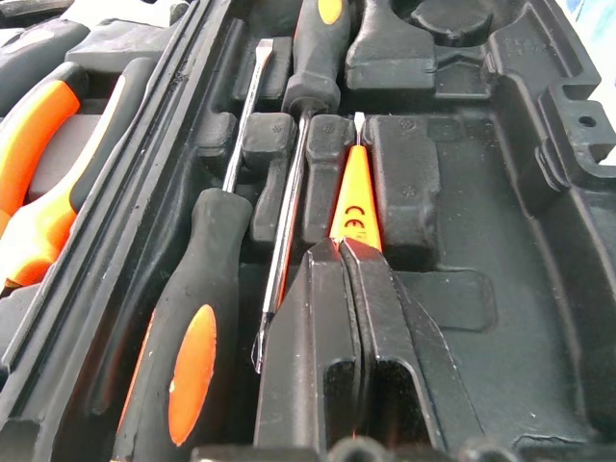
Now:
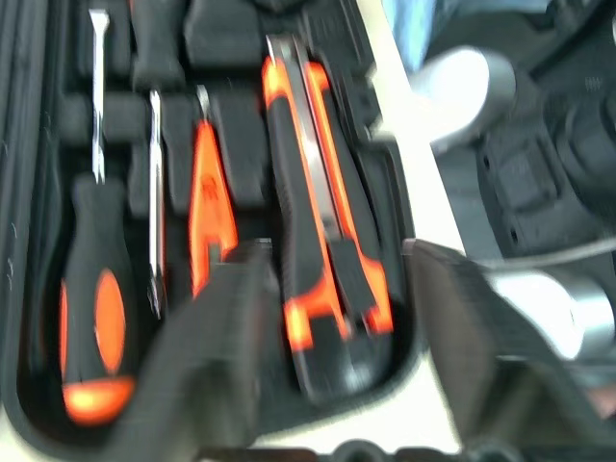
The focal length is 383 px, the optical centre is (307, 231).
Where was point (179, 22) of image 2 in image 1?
[343, 51]
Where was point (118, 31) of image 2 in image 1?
[279, 63]
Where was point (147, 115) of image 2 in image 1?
[293, 135]
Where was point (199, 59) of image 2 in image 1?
[359, 79]
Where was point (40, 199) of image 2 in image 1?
[158, 208]
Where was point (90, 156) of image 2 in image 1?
[224, 172]
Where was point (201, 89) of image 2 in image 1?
[359, 113]
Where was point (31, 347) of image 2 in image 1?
[92, 386]
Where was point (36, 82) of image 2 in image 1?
[188, 95]
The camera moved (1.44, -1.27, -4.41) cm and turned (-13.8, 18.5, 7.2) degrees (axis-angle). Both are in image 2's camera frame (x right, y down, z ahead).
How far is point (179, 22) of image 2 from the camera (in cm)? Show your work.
Match in image 1: (343, 51)
Lens distortion: small
Without the rotation = (343, 51) rotated by (13.8, -18.5, -7.2) degrees = (178, -84)
Disparity in y = -84 - 22 = -106 px
Pixels from centre = -84 - 231 = -315 px
Depth = (focal length · move down - pixels from centre · move ahead) / disparity = (383 · (-1.27) - (-315) · (-4.41)) / (-106) = (-486.41 - 1389.15) / (-106) = -1875.56 / (-106) = 17.7 cm
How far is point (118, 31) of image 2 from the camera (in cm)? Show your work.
Match in image 1: (279, 63)
Lens distortion: small
Without the rotation = (279, 63) rotated by (13.8, -18.5, -7.2) degrees = (96, -73)
Disparity in y = -73 - 31 = -104 px
Pixels from centre = -73 - 231 = -304 px
Depth = (focal length · move down - pixels from centre · move ahead) / disparity = (383 · (-1.27) - (-304) · (-4.41)) / (-104) = (-486.41 - 1340.64) / (-104) = -1827.05 / (-104) = 17.6 cm
